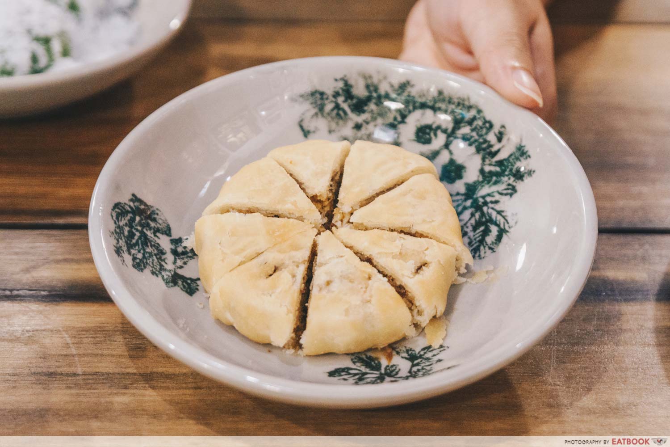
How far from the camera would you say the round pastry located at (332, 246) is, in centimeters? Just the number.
25.2
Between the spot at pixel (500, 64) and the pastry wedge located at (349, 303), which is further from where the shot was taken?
spot at pixel (500, 64)
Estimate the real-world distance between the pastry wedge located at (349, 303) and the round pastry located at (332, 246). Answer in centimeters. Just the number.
2.6
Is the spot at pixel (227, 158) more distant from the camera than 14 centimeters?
yes
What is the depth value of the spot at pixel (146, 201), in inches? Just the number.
10.6
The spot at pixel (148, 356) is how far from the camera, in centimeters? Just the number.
23.8
